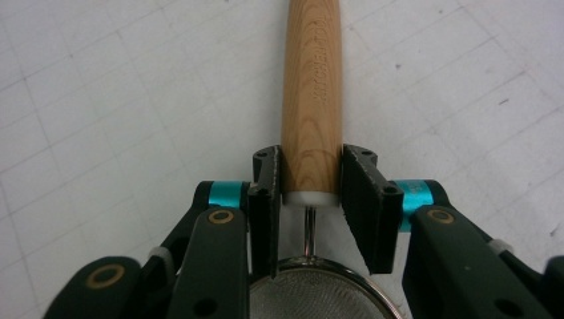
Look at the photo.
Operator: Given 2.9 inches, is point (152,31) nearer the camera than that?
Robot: No.
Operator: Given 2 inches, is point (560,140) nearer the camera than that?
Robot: No.
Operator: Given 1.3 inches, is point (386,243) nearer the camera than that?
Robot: No.
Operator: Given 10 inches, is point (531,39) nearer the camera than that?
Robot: Yes.
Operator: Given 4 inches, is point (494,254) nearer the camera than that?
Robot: Yes.
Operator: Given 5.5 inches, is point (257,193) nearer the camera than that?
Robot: Yes.
